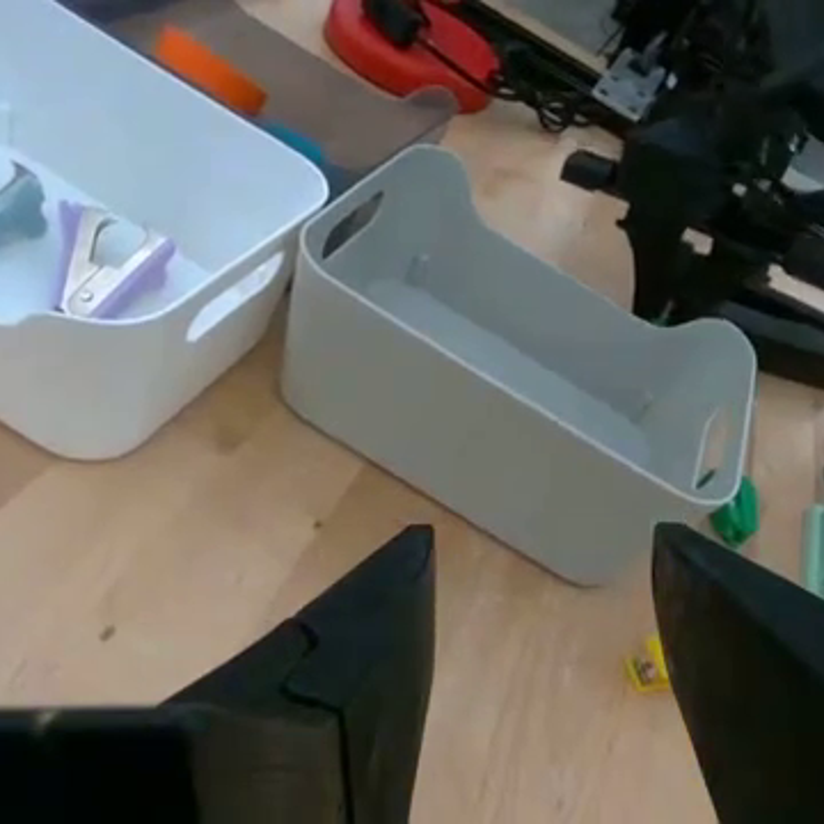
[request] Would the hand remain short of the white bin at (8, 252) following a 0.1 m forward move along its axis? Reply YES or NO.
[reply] YES.
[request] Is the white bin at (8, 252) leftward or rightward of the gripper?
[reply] Left.
